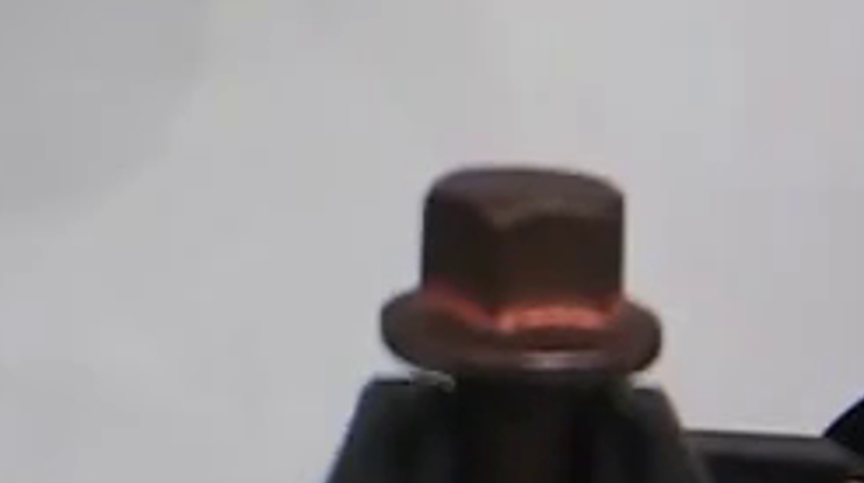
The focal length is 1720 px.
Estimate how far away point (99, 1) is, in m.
0.678
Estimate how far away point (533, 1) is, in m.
0.646
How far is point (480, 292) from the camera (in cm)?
10.2
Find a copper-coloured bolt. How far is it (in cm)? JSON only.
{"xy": [519, 295], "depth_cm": 10.2}
